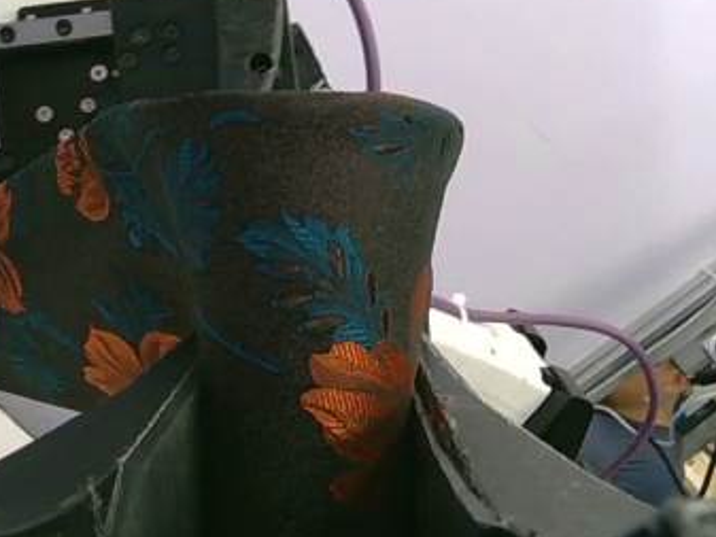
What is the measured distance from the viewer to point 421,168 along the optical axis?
109 millimetres

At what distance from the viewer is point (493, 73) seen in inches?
30.54

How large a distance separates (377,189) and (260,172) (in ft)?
0.048

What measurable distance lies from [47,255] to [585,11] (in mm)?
708

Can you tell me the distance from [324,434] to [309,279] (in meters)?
0.021

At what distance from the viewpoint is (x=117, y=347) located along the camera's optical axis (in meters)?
0.151

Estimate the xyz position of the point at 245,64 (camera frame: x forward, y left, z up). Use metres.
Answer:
(0.264, 0.036, 0.065)

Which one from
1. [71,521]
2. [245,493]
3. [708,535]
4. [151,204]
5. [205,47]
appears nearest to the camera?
[708,535]

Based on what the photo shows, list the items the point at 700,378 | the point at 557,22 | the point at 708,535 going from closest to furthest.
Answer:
the point at 708,535
the point at 557,22
the point at 700,378

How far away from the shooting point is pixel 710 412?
708 mm

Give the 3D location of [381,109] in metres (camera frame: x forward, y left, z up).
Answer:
(0.102, -0.003, 0.020)

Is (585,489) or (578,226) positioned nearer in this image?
(585,489)

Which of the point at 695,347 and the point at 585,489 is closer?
the point at 585,489

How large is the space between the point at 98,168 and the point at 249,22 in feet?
0.469

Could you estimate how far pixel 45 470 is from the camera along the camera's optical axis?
0.083 meters

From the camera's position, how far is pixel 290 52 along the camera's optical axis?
0.291 m

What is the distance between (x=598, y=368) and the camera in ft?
2.743

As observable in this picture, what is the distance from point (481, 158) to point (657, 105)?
0.178m

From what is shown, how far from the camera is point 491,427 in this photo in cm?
9.7

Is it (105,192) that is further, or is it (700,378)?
(700,378)

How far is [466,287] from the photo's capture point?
2.749 ft

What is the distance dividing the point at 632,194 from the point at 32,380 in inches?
29.19

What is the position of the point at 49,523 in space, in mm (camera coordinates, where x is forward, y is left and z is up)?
(63, 23, -19)
